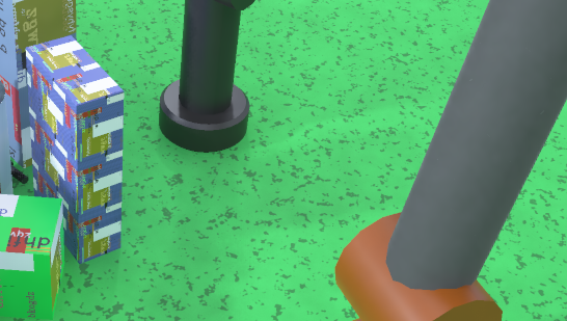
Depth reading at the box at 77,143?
~71.8 centimeters.

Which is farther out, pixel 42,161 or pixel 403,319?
Pixel 42,161.

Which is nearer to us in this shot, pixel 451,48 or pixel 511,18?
Pixel 511,18.

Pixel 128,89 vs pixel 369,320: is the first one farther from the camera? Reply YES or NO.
YES.

